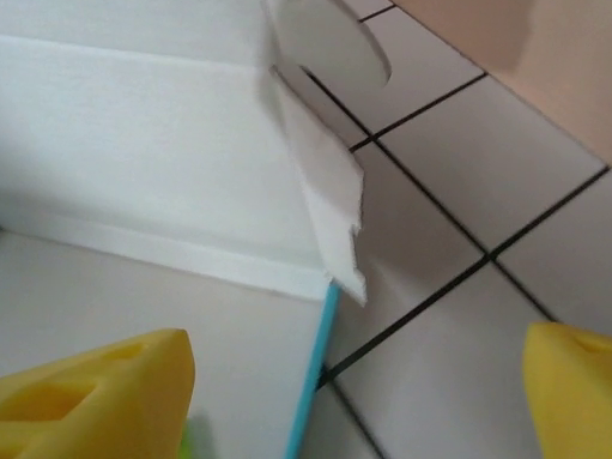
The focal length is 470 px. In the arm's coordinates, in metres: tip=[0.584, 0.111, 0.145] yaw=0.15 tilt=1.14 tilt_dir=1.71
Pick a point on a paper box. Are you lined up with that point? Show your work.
Paper box: pixel (162, 188)
Spot straight below the gripper: (346, 455)
Error right in the picture ≈ -0.068 m
Error up in the picture ≈ 0.073 m
Picture right, in the arm's axes = (cos(yaw), sin(yaw)) = (cos(0.15), sin(0.15)) = (0.989, 0.149)
Picture up, in the arm's axes = (-sin(yaw), cos(yaw)) = (-0.149, 0.989)
Move = error right × picture right + error up × picture up = -0.068 × (0.989, 0.149) + 0.073 × (-0.149, 0.989) = (-0.078, 0.062) m
Goal = tip + move = (0.584, 0.111) + (-0.078, 0.062) = (0.506, 0.173) m
Distance to move = √((-0.078)² + 0.062²) = 0.100 m
Lined up (within 0.02 m)? 0.100 ≥ 0.02, so no
